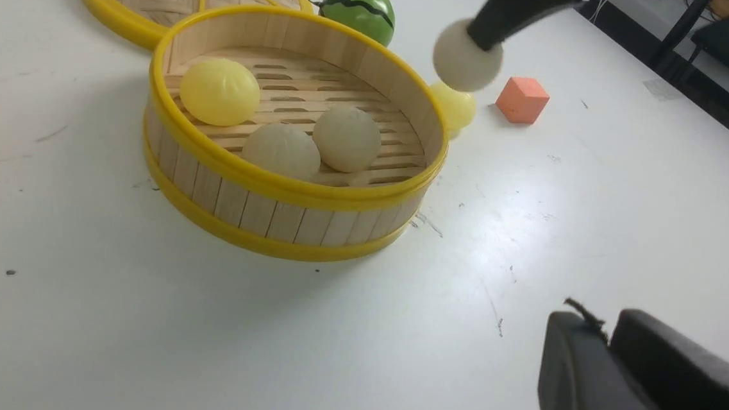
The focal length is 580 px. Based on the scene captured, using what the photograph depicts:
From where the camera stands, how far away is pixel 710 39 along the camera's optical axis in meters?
1.112

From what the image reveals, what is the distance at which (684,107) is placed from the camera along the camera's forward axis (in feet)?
2.700

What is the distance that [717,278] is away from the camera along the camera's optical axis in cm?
55.4

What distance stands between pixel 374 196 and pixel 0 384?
0.728ft

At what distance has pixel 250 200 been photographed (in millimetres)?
360

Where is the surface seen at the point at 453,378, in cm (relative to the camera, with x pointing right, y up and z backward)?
(5.7, -11.1, -37.1)

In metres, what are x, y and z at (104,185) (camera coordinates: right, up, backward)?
(-0.171, 0.013, -0.386)

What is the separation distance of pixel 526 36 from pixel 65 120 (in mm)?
610

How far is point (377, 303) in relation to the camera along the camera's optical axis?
39.2 cm

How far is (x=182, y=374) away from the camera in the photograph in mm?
315

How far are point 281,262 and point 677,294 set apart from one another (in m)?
0.359

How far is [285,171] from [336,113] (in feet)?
0.233

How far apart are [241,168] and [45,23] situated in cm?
25.9

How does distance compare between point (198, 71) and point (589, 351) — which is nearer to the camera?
point (589, 351)

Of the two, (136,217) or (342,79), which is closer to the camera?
(136,217)

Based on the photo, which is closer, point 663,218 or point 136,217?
point 136,217

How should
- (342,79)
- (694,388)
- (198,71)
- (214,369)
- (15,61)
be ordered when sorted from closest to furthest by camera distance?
(694,388) → (214,369) → (198,71) → (15,61) → (342,79)

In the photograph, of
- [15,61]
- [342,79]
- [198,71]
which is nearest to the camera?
[198,71]

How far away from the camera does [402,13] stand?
0.721 meters

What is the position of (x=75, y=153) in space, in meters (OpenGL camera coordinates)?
(-0.195, 0.035, -0.396)

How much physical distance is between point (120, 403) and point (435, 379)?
18.3cm

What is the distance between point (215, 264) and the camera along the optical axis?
1.220ft

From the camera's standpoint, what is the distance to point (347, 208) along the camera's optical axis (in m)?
0.368
